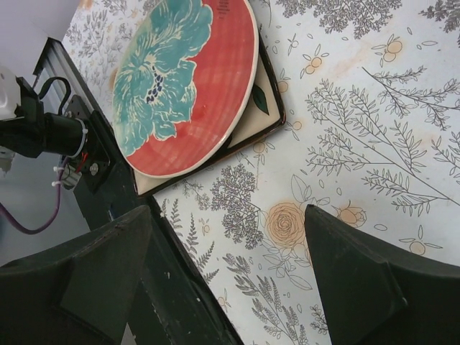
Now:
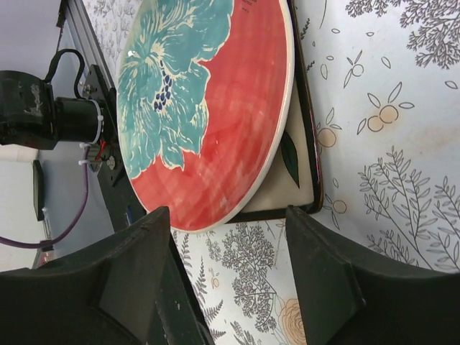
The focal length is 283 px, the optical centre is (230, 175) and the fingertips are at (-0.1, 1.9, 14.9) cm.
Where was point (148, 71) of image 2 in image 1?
[141, 76]
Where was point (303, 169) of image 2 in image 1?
[270, 101]
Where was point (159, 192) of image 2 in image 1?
[155, 159]
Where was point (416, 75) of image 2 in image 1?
[327, 38]
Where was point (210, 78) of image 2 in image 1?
[197, 66]
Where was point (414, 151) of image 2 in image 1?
[334, 77]
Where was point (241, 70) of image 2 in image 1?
[221, 53]
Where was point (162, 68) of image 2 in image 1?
[153, 71]
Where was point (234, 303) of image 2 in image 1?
[225, 238]
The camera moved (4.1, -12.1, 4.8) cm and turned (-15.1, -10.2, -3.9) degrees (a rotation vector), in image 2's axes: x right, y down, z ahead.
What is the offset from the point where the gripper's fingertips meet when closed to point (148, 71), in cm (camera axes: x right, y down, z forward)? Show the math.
Match in image 1: (141, 76)
Lens distortion: small
With the camera's turn undone = (141, 76) rotated by (15.1, 10.2, 3.9) degrees = (196, -17)
Parallax in y = -17 − 71 = -88 px
Pixels from centre = -17 − 175 = -192 px
Depth = (focal length × move down − pixels from centre × move ahead) ÷ parallax = (283 × (-12.1) − (-192) × 4.8) ÷ (-88) = (-3424.3 − (-921.6)) ÷ (-88) = -2502.7 ÷ (-88) = 28.4 cm
Right of the camera = (x − centre x) × depth ÷ focal length = (148 − 230) × 28.4 ÷ 283 = -8.2 cm
Down from the camera = (y − centre y) × depth ÷ focal length = (71 − 175) × 28.4 ÷ 283 = -10.4 cm
Offset = (right, down, depth) − fingertips = (-8.2, -10.4, 28.4) − (-0.1, 1.9, 14.9) = (-8.1, -12.3, 13.5) cm
Between the fingers? no
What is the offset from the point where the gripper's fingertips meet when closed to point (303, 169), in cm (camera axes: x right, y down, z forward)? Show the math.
Match in image 1: (270, 101)
Lens distortion: small
With the camera's turn undone = (270, 101) rotated by (15.1, 10.2, 3.9) degrees = (340, 13)
Parallax in y = 13 − 169 = -156 px
Pixels from centre = 13 − 175 = -162 px
Depth = (focal length × move down − pixels from centre × move ahead) ÷ parallax = (283 × (-12.1) − (-162) × 4.8) ÷ (-156) = (-3424.3 − (-777.6)) ÷ (-156) = -2646.7 ÷ (-156) = 17.0 cm
Right of the camera = (x − centre x) × depth ÷ focal length = (303 − 230) × 17.0 ÷ 283 = 4.4 cm
Down from the camera = (y − centre y) × depth ÷ focal length = (169 − 175) × 17.0 ÷ 283 = -0.4 cm
Offset = (right, down, depth) − fingertips = (4.4, -0.4, 17.0) − (-0.1, 1.9, 14.9) = (4.5, -2.3, 2.1) cm
Between the fingers? no
